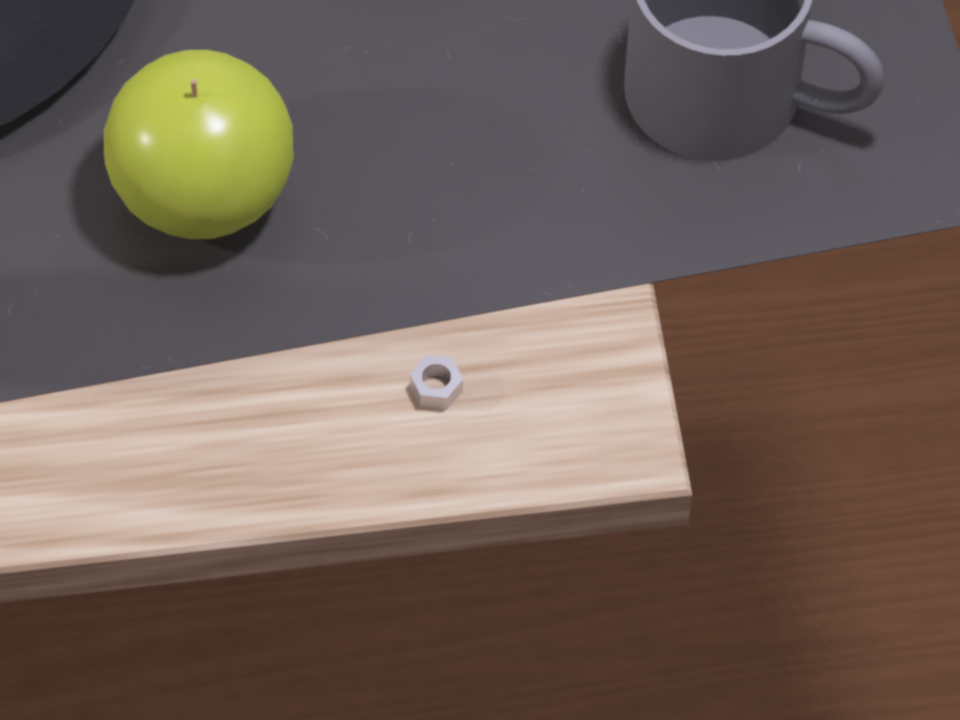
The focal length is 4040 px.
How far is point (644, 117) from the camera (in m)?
1.74
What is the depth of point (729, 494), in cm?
268.2
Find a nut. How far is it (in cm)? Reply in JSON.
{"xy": [431, 370], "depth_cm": 168.3}
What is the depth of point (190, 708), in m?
2.60
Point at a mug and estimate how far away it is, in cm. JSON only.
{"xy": [732, 84], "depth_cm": 169.4}
